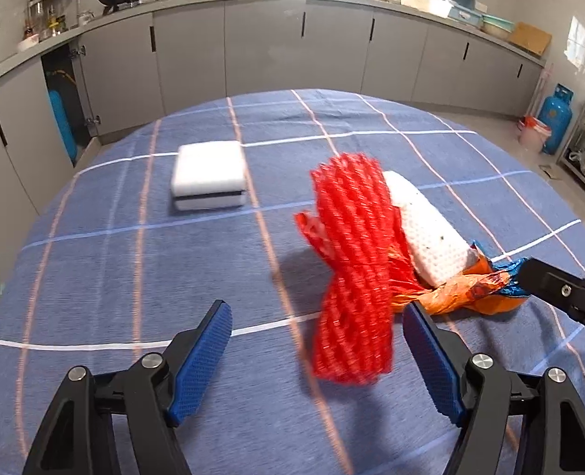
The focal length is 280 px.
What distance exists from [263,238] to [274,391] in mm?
103

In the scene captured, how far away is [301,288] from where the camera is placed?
0.170 m

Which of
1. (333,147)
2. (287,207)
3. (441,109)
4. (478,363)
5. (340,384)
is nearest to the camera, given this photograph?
(478,363)

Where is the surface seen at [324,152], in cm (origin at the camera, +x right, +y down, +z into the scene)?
(3.1, -8.3, 26.9)

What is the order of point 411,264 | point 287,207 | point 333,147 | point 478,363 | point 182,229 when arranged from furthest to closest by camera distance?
point 333,147 > point 287,207 > point 182,229 > point 411,264 > point 478,363

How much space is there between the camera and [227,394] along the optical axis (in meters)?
0.124

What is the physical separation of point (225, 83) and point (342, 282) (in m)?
1.624

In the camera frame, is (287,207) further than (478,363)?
Yes

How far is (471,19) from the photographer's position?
1.460 meters

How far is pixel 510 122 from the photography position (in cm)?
206.8

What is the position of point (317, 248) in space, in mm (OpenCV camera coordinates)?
(12, 6, 141)

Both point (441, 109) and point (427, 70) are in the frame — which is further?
point (441, 109)

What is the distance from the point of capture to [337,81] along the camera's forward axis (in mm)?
1571

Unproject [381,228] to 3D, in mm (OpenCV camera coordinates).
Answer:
(43, -4, 132)

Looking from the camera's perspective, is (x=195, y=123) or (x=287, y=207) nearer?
(x=287, y=207)

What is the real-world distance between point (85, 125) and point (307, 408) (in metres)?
1.883

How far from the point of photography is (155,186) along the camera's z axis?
22.3 cm

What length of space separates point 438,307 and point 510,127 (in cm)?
288.7

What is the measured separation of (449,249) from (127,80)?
170.0 centimetres

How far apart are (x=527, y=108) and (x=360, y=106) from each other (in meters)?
3.124

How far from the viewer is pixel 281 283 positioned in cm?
17.2

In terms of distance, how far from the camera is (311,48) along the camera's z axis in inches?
53.85

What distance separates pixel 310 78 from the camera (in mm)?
1514
